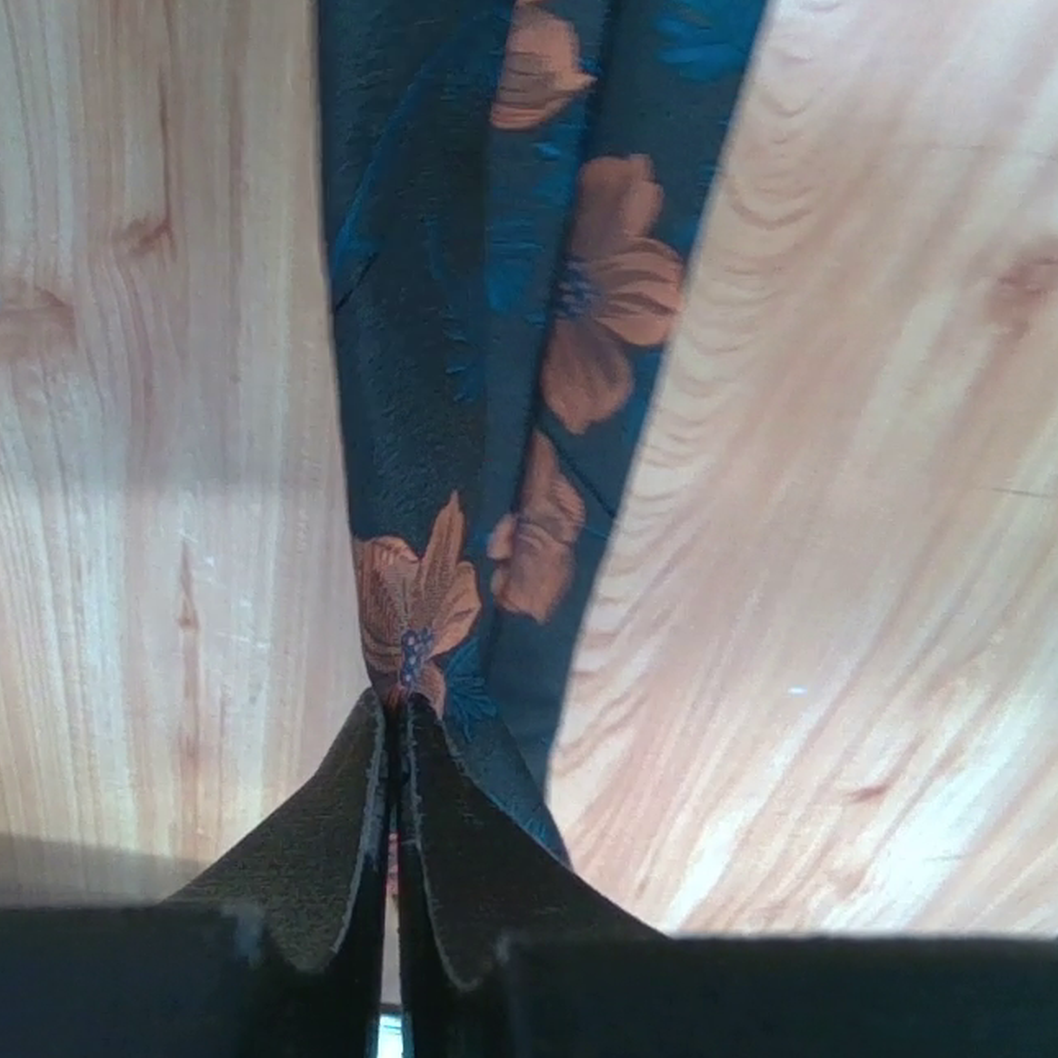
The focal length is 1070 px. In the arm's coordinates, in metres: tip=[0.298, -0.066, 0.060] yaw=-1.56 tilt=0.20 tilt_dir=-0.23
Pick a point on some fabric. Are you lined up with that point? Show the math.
Fabric: pixel (523, 110)
Spot straight below the gripper: (386, 502)
Error right in the picture ≈ 0.020 m
Error up in the picture ≈ 0.067 m
Picture right, in the arm's axes = (cos(yaw), sin(yaw)) = (cos(-1.56), sin(-1.56)) = (0.011, -1.000)
Picture up, in the arm's axes = (-sin(yaw), cos(yaw)) = (1.000, 0.011)
Move = error right · picture right + error up · picture up = 0.020 · (0.011, -1.000) + 0.067 · (1.000, 0.011) = (0.067, -0.019) m
Target = tip + move = (0.298, -0.066) + (0.067, -0.019) = (0.365, -0.085) m
Length of the move = √(0.067² + (-0.019)²) = 0.070 m
Lined up (within 0.02 m)? 0.070 ≥ 0.02, so no
